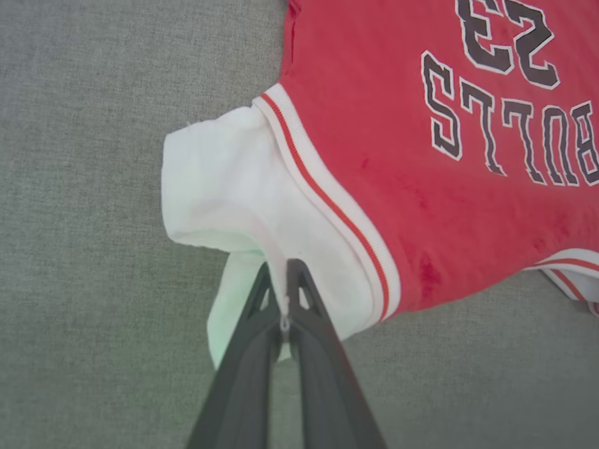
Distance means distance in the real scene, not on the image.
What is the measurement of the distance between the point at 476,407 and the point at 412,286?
11.1 cm

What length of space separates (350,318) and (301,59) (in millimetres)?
136

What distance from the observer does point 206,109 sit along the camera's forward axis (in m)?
0.153

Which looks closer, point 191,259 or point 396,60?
point 191,259

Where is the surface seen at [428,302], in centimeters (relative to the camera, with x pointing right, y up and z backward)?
(5.7, -3.4, -13.9)

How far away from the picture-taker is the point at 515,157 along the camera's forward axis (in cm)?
19.9

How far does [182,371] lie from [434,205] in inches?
5.63

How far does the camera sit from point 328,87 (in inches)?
6.60

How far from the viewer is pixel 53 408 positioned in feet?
0.424

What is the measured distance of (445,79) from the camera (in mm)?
195

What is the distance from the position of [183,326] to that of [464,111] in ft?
0.664

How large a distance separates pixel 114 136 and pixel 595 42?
368mm

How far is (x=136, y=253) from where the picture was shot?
139 millimetres

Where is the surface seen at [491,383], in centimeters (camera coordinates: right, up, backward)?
(11.4, -9.5, -18.7)

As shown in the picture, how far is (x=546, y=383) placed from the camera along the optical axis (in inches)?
7.79

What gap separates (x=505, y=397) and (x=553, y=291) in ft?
0.238

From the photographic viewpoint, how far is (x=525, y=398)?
19.3cm

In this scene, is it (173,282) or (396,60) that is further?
(396,60)

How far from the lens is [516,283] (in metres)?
0.191

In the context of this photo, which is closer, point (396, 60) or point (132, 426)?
point (132, 426)

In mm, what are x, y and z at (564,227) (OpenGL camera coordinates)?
(141, -2, -166)
